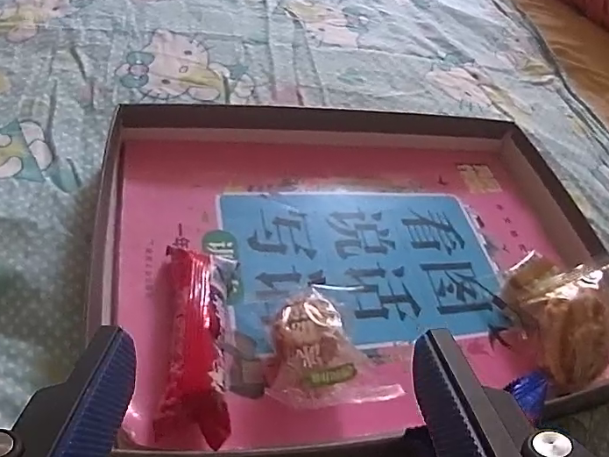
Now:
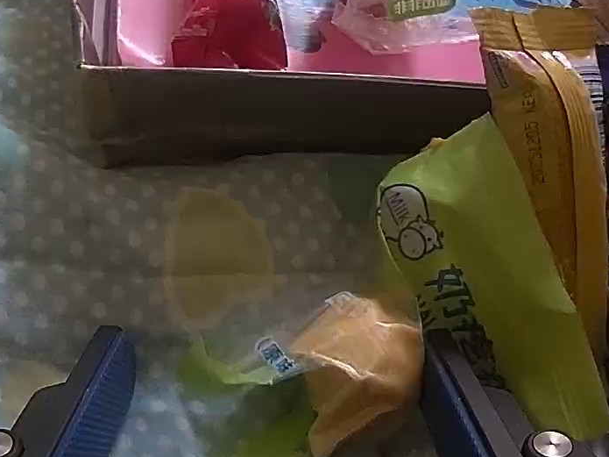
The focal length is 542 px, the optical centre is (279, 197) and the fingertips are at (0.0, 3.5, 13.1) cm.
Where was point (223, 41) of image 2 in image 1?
[188, 418]
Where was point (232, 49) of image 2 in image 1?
[195, 421]
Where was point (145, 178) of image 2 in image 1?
out of view
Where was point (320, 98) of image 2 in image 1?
out of view
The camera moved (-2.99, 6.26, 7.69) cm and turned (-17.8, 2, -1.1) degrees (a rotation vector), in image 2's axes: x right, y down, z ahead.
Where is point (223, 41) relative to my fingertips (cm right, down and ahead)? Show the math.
In image 1: (188, 418)
Lens distortion: too large to triangulate
Estimated depth ≈ 13.9 cm
Right of the camera = (x - centre x) × depth / focal length = (223 - 279) × 13.9 / 542 = -1.4 cm
Down from the camera = (y - centre y) × depth / focal length = (41 - 197) × 13.9 / 542 = -4.0 cm
From the fingertips = (right, down, depth) - fingertips = (-1.4, -4.0, 13.9) - (0.0, 3.5, 13.1) = (-1.4, -7.5, 0.8) cm
Between the fingers? no
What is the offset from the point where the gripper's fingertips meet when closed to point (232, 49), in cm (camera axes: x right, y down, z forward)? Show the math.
In image 1: (195, 421)
Lens distortion: too large to triangulate
Estimated depth ≈ 14.0 cm
Right of the camera = (x - centre x) × depth / focal length = (232 - 279) × 14.0 / 542 = -1.2 cm
Down from the camera = (y - centre y) × depth / focal length = (49 - 197) × 14.0 / 542 = -3.8 cm
From the fingertips = (right, down, depth) - fingertips = (-1.2, -3.8, 14.0) - (0.0, 3.5, 13.1) = (-1.2, -7.3, 0.9) cm
Between the fingers? no
